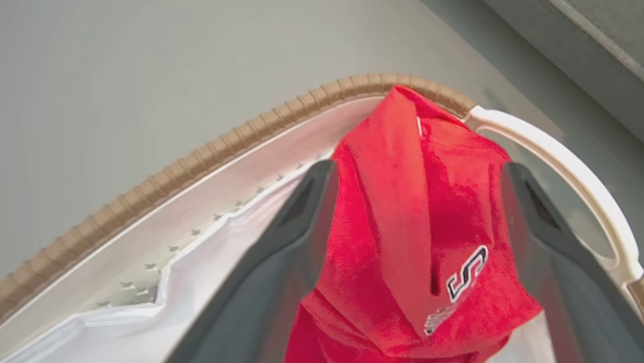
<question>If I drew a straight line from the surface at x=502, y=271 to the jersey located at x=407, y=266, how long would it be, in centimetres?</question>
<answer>5.7 cm.</answer>
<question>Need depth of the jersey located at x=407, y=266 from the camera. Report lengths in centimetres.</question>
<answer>17.6 cm.</answer>
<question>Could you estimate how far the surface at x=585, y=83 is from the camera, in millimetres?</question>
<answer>312 mm.</answer>
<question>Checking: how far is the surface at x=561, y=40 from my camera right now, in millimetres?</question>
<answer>297 mm.</answer>
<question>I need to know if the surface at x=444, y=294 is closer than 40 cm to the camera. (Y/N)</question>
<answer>Y.</answer>
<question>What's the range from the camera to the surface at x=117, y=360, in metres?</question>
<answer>0.219 m.</answer>
